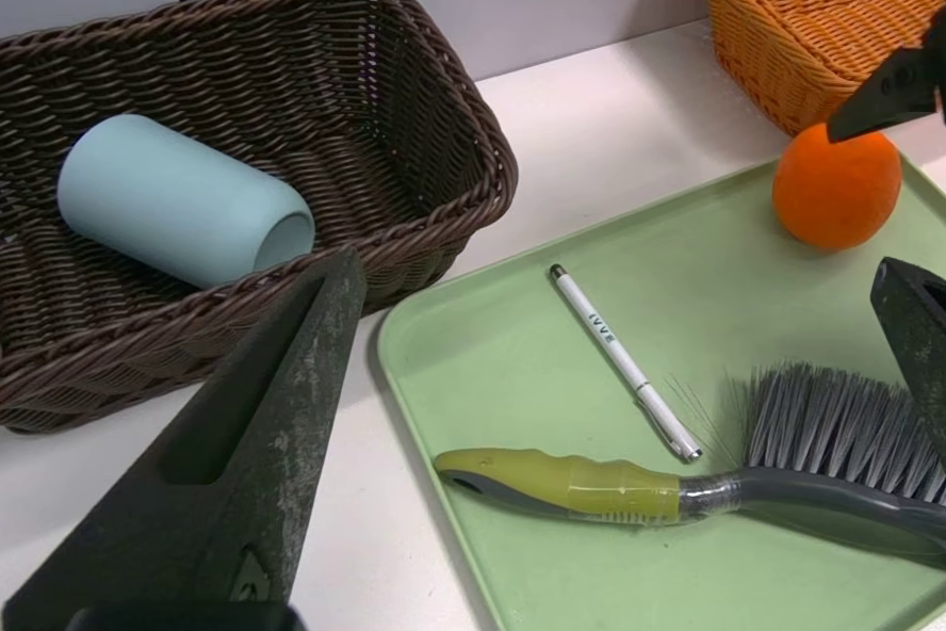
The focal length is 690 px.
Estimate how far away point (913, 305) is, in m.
0.109
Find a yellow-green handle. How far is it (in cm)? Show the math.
Pixel: (571, 486)
Endpoints: (436, 469), (679, 499)
Size in the image = sqrt((679 - 436)^2 + (499 - 469)^2) = 245 px
Actual size: about 11.4 cm
Depth = focal length * actual size / size in the image = 690 * 11.4 / 245 = 32.1 cm
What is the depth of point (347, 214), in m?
0.414
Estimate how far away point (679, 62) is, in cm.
54.1
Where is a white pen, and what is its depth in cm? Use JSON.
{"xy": [671, 427], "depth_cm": 35.7}
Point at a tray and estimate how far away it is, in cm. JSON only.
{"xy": [722, 300], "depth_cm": 41.4}
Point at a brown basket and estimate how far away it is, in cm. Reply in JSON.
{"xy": [302, 70], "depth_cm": 41.4}
